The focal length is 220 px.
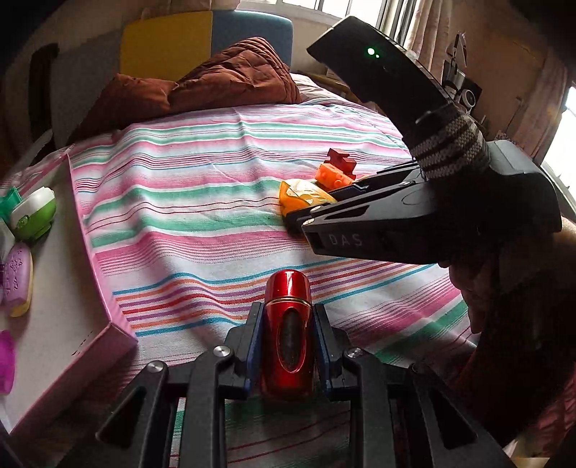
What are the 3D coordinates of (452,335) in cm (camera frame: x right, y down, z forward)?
(13.1, 6.6, 12.8)

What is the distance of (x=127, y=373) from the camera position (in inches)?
3.38

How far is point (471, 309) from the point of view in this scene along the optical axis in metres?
0.10

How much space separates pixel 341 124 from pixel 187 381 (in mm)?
478

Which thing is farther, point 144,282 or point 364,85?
point 144,282

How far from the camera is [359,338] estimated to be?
12.2cm

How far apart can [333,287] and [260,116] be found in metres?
0.34

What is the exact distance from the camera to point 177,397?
2.48 inches

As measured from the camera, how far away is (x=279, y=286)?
0.377 ft

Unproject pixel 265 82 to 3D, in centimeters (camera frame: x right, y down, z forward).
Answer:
(-4.7, -38.0, 38.8)

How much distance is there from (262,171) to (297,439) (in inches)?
9.21

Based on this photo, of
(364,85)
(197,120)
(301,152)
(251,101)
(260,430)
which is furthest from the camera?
(251,101)

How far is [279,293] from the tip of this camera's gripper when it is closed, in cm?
2.3

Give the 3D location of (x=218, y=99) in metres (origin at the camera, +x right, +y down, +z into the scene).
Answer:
(-0.131, -0.294, 0.340)

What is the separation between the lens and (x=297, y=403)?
0.314 feet

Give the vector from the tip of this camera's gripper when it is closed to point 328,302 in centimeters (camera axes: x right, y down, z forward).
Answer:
(2.7, -0.2, 0.8)

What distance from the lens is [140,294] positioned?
117 millimetres

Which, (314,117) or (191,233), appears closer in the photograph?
(191,233)

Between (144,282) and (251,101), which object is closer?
(144,282)

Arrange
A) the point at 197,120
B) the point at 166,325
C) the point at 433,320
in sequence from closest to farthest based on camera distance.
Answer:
the point at 166,325 < the point at 433,320 < the point at 197,120

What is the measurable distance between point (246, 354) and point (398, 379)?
0.06 m

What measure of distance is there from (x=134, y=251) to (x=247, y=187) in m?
0.12

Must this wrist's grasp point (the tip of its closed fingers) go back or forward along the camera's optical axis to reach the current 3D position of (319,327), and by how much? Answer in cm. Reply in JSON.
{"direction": "back", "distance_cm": 3.5}

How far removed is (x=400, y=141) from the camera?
1.390 feet

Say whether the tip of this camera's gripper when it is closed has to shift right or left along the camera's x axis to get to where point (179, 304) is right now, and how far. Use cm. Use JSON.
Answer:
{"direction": "left", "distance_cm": 6.2}

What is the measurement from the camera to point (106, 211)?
0.15m

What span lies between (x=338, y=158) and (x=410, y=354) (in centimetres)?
20.7
